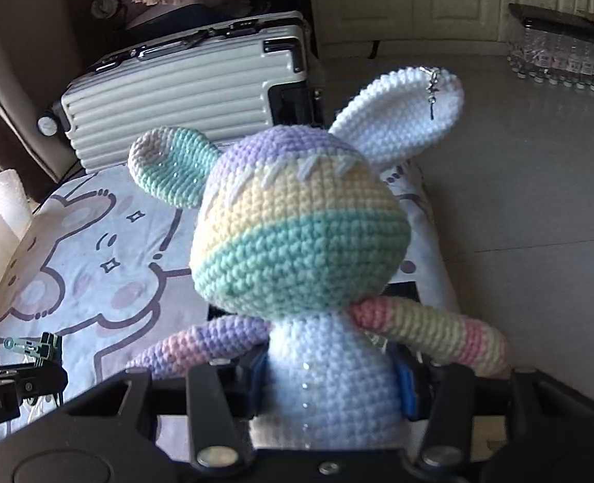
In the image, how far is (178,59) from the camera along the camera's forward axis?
0.550 m

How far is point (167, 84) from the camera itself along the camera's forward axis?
0.573 metres

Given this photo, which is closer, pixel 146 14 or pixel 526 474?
pixel 526 474

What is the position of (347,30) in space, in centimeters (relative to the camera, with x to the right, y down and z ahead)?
(16.3, -74.6, 120.8)

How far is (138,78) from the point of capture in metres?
0.561

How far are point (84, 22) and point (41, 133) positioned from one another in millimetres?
323

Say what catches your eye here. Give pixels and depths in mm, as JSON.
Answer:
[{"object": "pastel crochet bunny", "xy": [300, 234], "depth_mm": 106}]

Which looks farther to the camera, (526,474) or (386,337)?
(386,337)

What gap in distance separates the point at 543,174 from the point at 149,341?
0.836 meters

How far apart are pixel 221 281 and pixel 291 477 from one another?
70 mm

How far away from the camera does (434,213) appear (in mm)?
695

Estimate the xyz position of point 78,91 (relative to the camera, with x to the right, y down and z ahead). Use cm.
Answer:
(-39.3, -26.5, 57.0)

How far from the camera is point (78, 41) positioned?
74.2 centimetres

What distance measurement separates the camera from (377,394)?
0.097 metres

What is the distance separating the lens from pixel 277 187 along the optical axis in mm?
112

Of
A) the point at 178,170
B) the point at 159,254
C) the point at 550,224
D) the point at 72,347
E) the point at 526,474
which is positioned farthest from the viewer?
the point at 550,224

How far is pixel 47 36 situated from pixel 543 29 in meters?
1.372

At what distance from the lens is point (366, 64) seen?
122.9 centimetres
